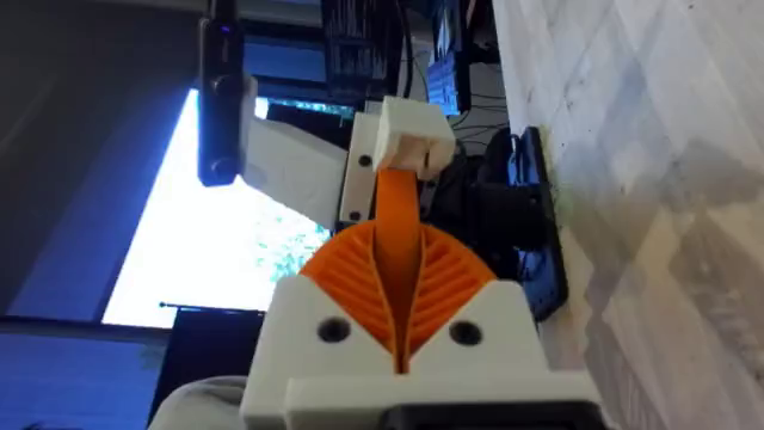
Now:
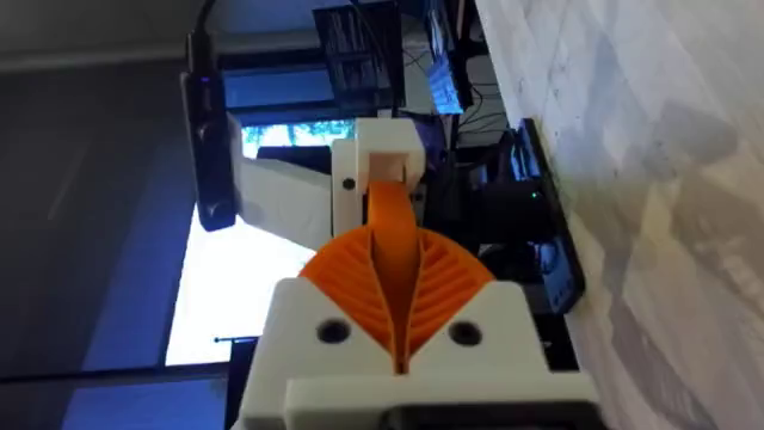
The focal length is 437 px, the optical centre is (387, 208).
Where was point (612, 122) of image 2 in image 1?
[628, 139]
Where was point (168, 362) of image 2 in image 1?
[106, 320]
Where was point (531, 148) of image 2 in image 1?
[533, 156]
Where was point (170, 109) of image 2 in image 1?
[153, 59]
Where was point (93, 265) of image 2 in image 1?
[42, 205]
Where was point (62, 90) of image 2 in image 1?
[39, 16]
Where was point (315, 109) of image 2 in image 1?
[304, 88]
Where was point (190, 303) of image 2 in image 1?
[140, 262]
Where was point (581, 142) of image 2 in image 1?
[589, 156]
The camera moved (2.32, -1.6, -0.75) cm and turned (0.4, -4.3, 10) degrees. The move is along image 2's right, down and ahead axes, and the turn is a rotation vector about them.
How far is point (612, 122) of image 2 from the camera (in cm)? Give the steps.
Match in image 1: (628, 139)
Lens distortion: small
With the camera's turn undone = (628, 139) rotated by (-0.4, 4.3, -10) degrees = (656, 94)
Parallax in x = 656 - 612 = 44 px
Pixels from centre = 656 - 387 = 269 px
Depth = (focal length × move right - pixels from centre × move ahead) / parallax = (437 × 2.32 - 269 × (-0.75)) / 44 = (1013.84 - (-201.75)) / 44 = 1215.59 / 44 = 27.6 cm
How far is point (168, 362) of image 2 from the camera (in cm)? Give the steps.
Match in image 1: (106, 320)
Lens distortion: small
With the camera's turn undone = (106, 320) rotated by (-0.4, 4.3, -10) degrees = (172, 361)
Parallax in x = 172 - 168 = 4 px, too small to triangulate
Depth ≈ 219.7 cm
